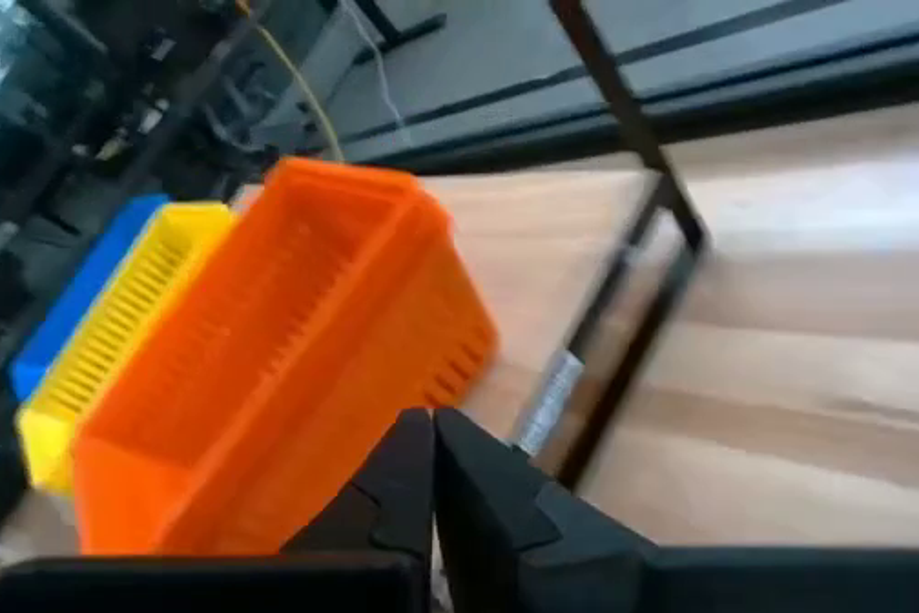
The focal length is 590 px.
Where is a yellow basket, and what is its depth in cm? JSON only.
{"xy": [186, 228], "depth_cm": 38.7}
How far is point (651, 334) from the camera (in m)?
0.23
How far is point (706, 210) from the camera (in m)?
0.24
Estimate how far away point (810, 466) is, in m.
0.17
